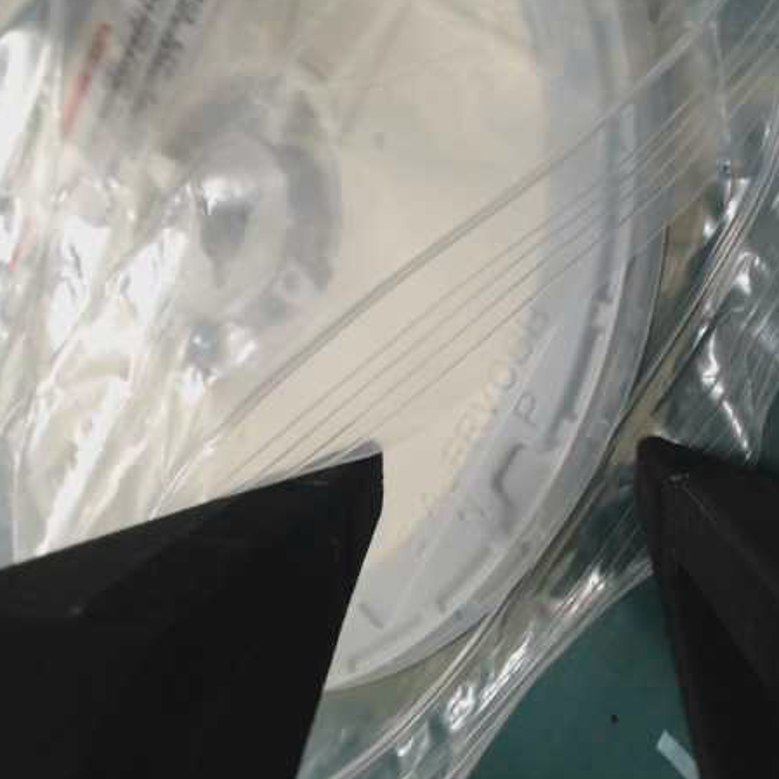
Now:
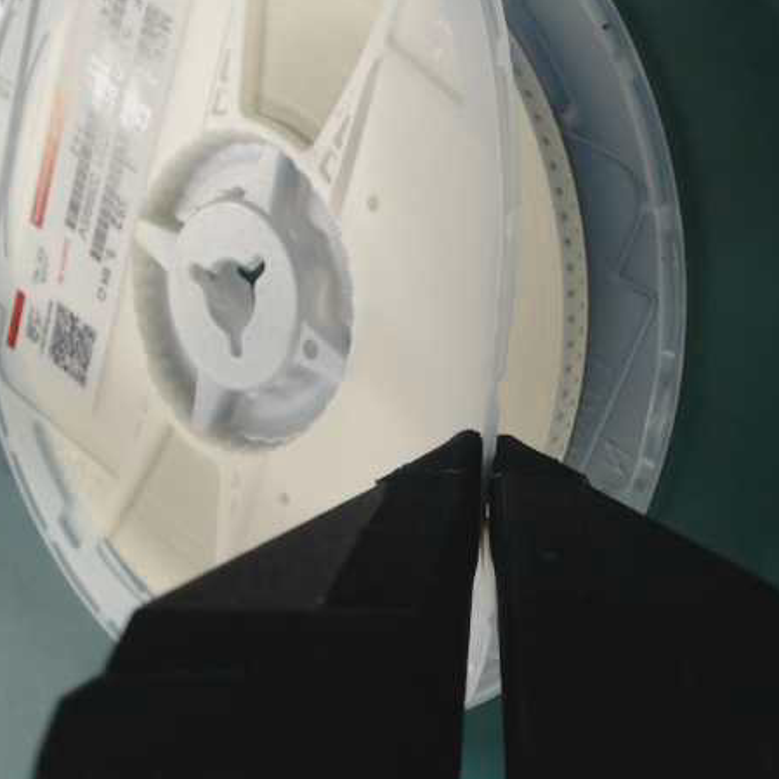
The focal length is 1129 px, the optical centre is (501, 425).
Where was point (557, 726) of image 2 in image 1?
on the gripper
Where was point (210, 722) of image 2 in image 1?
on the gripper
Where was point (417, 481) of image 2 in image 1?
on the gripper
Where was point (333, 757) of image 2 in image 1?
on the gripper
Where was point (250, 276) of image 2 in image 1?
moved
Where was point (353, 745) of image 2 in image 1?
on the gripper
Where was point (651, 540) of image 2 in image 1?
on the gripper
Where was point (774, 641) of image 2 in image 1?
on the gripper
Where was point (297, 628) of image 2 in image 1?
on the gripper
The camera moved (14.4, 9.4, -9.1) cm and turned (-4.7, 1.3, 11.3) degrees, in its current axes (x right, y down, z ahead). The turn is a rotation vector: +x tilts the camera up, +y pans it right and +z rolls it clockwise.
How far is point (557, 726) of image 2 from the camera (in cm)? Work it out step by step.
In image 1: it moves with the camera, so can't triangulate
Depth ≈ 7.8 cm
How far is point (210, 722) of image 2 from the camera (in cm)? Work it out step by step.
In image 1: it moves with the camera, so can't triangulate
Depth ≈ 7.8 cm
